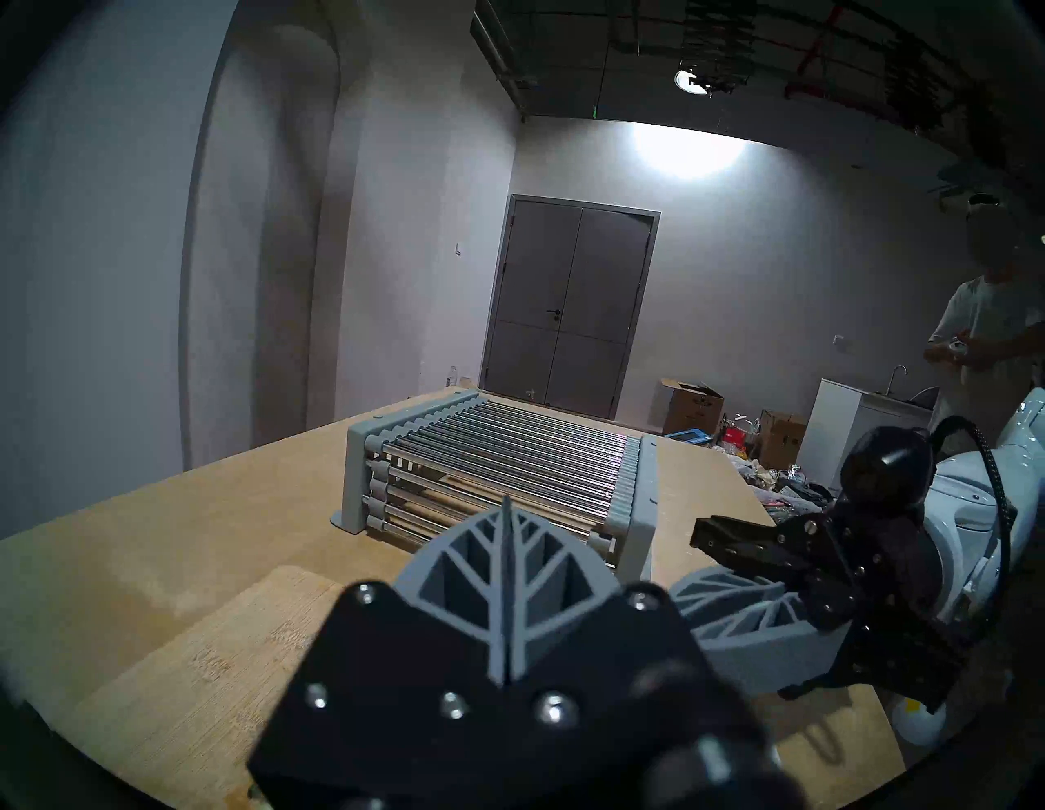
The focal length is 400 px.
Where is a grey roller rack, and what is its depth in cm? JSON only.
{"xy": [516, 454], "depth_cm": 33.0}
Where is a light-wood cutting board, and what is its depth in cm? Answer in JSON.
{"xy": [176, 726], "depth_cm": 11.8}
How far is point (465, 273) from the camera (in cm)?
368.8
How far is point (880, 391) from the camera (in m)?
3.46
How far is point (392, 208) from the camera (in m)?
2.06
